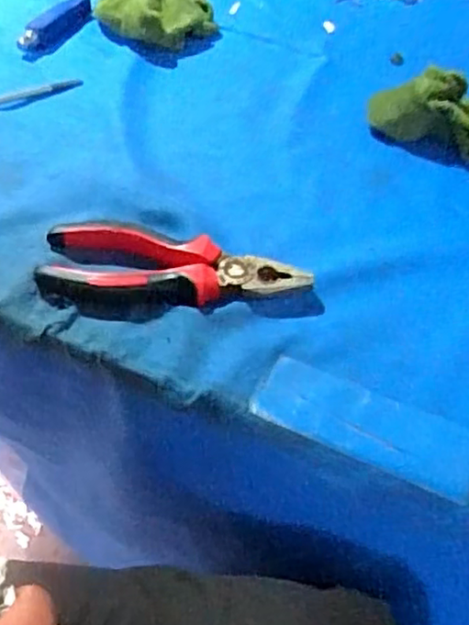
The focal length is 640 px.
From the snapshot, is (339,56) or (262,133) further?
(339,56)

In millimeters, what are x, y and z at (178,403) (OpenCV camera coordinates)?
(-30, 49, 339)

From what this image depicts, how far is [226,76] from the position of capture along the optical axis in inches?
20.48

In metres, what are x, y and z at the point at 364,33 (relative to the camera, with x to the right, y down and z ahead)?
(0.116, -0.250, 0.580)

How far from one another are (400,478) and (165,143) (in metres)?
0.282

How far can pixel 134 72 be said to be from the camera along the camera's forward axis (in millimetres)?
512

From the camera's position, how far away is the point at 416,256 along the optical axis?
1.351 ft

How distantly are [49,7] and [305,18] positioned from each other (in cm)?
22.8

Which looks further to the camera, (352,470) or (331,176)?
(331,176)

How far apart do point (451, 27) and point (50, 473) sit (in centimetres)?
53.2

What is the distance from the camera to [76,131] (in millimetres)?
461

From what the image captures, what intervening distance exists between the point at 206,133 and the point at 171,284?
0.159 meters

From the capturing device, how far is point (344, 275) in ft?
1.300

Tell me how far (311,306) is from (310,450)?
0.091 meters

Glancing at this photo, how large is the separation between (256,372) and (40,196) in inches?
7.61

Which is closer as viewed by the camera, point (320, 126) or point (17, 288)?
point (17, 288)

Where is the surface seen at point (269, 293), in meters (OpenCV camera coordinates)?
(0.020, -0.011, 0.372)

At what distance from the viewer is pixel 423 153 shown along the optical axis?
1.584 ft

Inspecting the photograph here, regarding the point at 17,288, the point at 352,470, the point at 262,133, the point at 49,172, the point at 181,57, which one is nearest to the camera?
the point at 352,470

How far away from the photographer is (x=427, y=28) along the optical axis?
596mm

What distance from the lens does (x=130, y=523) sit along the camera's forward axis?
1.510ft

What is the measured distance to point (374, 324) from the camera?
0.373 metres

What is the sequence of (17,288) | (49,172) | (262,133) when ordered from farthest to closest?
(262,133)
(49,172)
(17,288)
